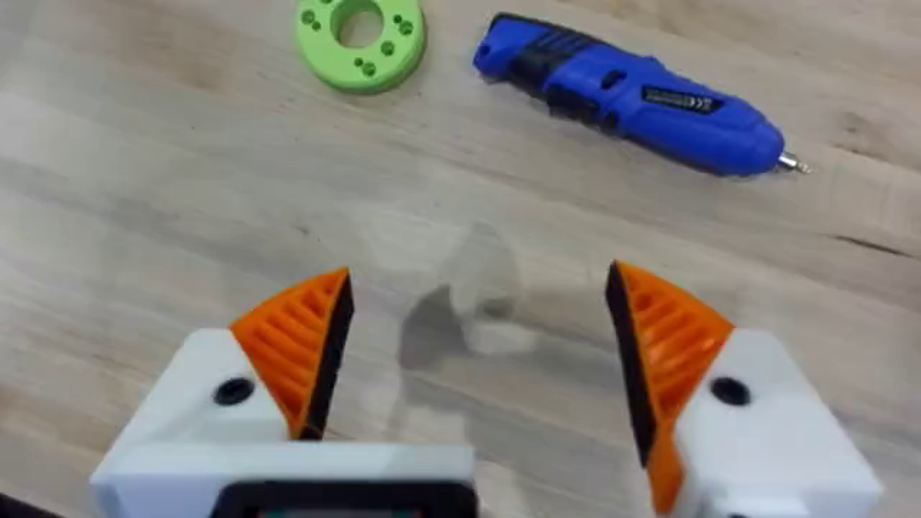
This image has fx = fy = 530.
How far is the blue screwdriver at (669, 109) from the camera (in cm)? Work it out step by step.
Actual size ≈ 22.8 cm
Endpoints: (482, 40), (797, 157)
Apparent size = √((797 - 482)² + (157 - 40)²) = 336 px
Distance = focal length × actual size / apparent size = 530 × 22.8 / 336 = 36.0 cm
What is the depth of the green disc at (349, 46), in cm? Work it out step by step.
Actual size ≈ 8.4 cm
Endpoints: (301, 46), (423, 46)
Apparent size = 423 - 301 = 122 px
Distance = focal length × actual size / apparent size = 530 × 8.4 / 122 = 36.5 cm
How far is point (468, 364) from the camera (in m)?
0.362
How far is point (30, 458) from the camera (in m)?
0.372
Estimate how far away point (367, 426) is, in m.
0.362
